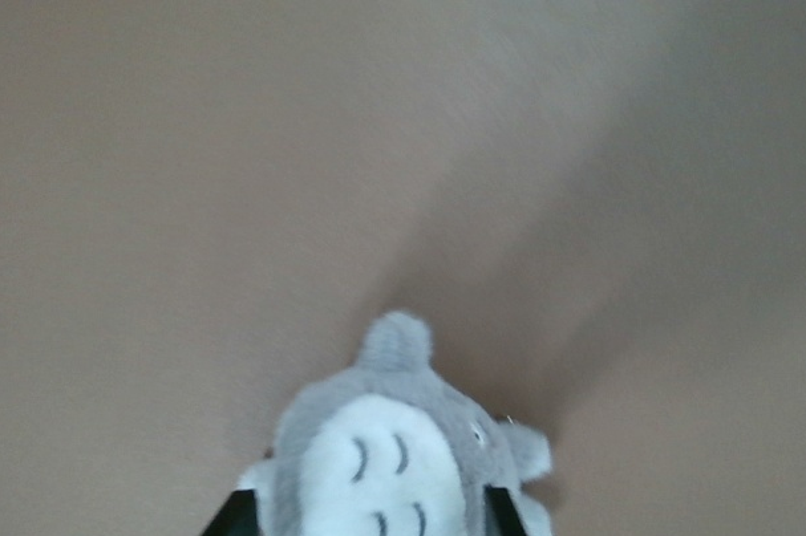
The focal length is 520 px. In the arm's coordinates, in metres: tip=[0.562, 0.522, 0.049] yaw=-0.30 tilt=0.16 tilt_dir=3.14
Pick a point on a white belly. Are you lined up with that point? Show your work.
White belly: pixel (387, 504)
Where the gripper would land: (370, 507)
Gap right in the picture ≈ 0.008 m
Gap up in the picture ≈ 0.010 m
Picture right, in the arm's axes = (cos(yaw), sin(yaw)) = (cos(-0.30), sin(-0.30)) = (0.955, -0.296)
Picture up, in the arm's axes = (-sin(yaw), cos(yaw)) = (0.296, 0.955)
Move = gap right * picture right + gap up * picture up = 0.008 * (0.955, -0.296) + 0.010 * (0.296, 0.955) = (0.011, 0.007) m
New position = tip + move = (0.562, 0.522) + (0.011, 0.007) = (0.573, 0.529) m
Distance to move = sqrt(0.011^2 + 0.007^2) = 0.013 m
Lined up (within 0.02 m)? 0.013 < 0.02, so yes
